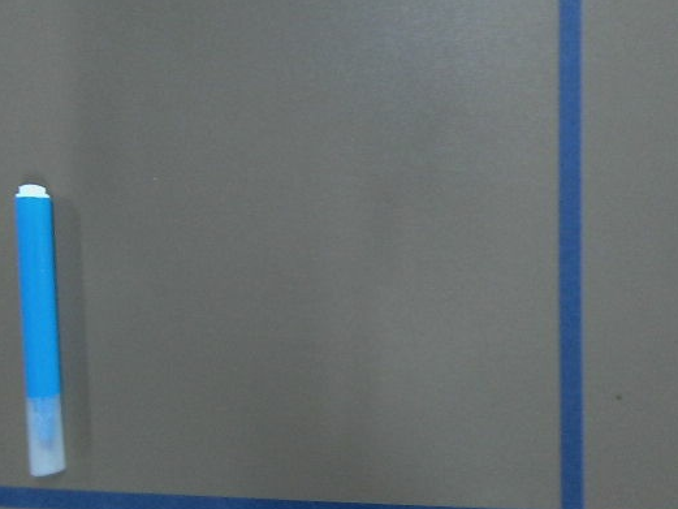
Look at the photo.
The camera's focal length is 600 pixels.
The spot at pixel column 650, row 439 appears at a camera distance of 27.9 cm.
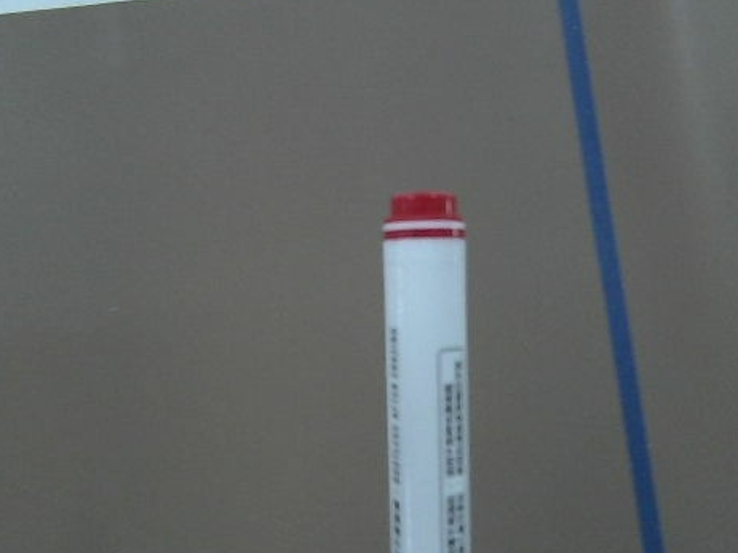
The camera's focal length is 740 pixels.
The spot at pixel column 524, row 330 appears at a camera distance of 37.9 cm.
